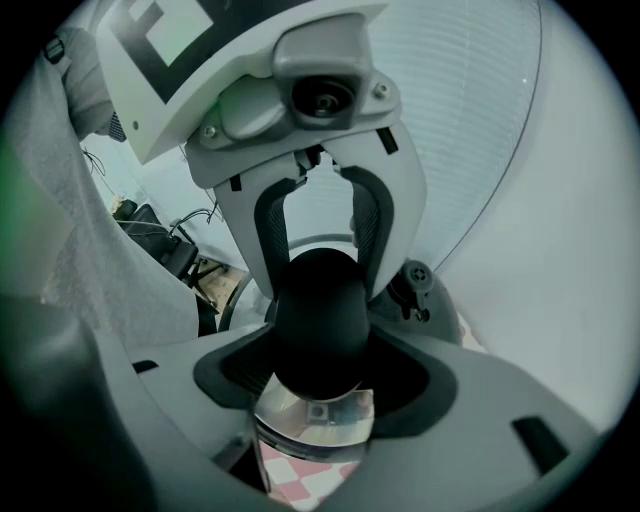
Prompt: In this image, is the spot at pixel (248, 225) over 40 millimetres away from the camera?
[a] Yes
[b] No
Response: a

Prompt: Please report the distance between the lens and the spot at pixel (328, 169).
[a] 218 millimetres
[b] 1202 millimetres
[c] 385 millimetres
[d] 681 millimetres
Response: c

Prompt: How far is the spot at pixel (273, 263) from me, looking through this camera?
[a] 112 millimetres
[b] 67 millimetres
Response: a

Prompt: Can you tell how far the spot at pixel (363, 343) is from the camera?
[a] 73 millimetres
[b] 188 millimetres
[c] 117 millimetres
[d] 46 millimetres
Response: a

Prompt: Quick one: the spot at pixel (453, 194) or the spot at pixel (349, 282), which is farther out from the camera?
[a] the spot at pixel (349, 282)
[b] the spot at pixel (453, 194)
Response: b

